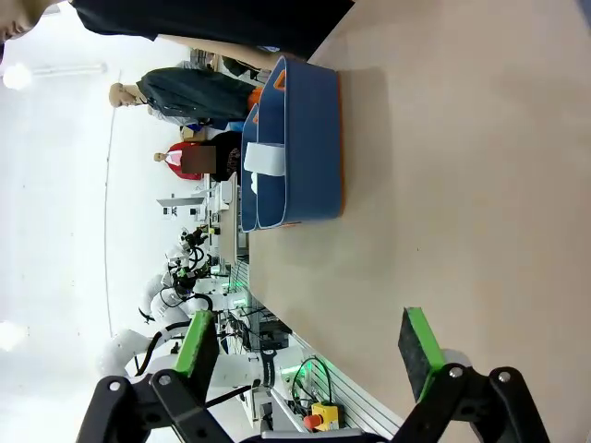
(1) What's the range from the camera to the spot at (560, 312)? Roughly is fine.
Solution: 7 in.
(2) What's the range from the camera to the clock at (263, 158)? Roughly is fine.
Solution: 22 in.
(3) What's the range from the camera to the spot at (129, 92)? Roughly is fine.
Solution: 74 in.
(4) What's the range from the camera to the spot at (278, 193)? Roughly is fine.
Solution: 26 in.
(5) What's the range from the camera to the spot at (261, 105)? Roughly is fine.
Solution: 26 in.
(6) What's the range from the camera to the spot at (426, 245)? Roughly is fine.
Solution: 13 in.
